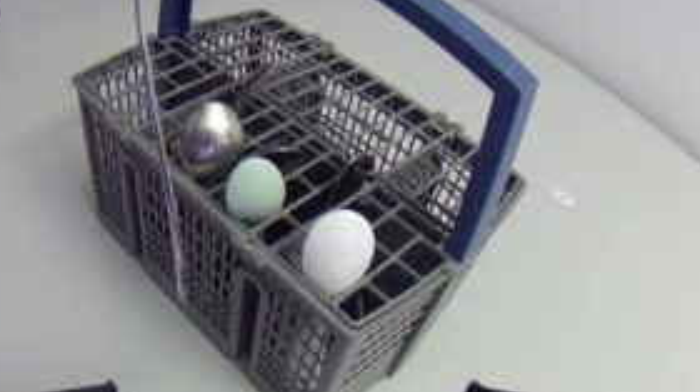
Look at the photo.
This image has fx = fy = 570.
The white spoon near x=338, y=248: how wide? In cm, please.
About 3 cm across.
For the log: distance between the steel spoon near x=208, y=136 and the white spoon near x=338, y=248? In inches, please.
It comes to 3 in.
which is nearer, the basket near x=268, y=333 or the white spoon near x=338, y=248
Should be the white spoon.
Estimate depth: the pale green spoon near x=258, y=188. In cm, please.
23 cm or so.
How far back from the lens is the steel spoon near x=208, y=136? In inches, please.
That's 10 in.
